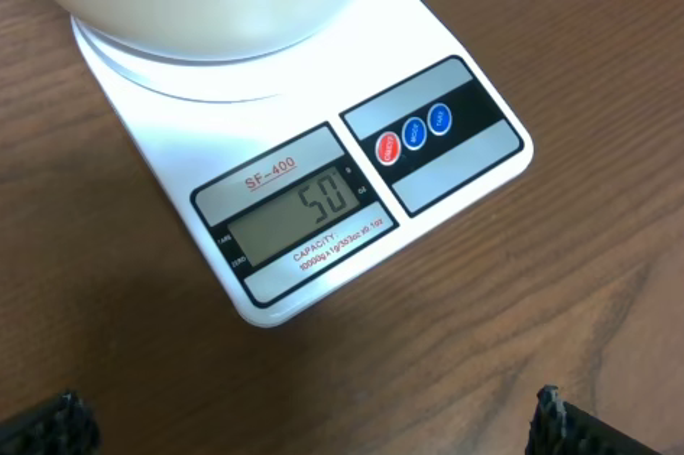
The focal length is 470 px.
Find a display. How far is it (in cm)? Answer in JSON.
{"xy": [314, 202], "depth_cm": 19.1}
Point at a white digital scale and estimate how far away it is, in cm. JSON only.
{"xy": [323, 145], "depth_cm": 19.7}
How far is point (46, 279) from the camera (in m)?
0.193
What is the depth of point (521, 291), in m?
0.201
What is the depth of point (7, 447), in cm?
7.3
